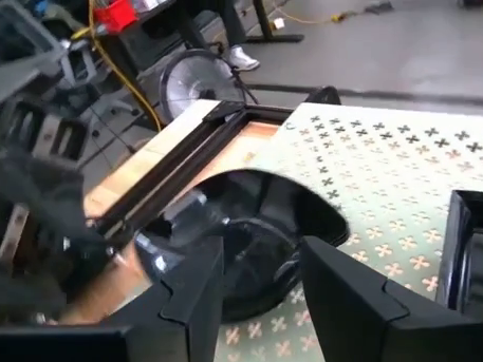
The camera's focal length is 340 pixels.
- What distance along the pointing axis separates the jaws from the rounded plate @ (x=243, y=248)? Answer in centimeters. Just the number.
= 4.8
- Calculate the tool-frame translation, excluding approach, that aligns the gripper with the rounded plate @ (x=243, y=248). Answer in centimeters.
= left: 0.6; down: 2.8
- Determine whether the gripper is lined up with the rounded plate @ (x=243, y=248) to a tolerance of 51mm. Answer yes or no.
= yes
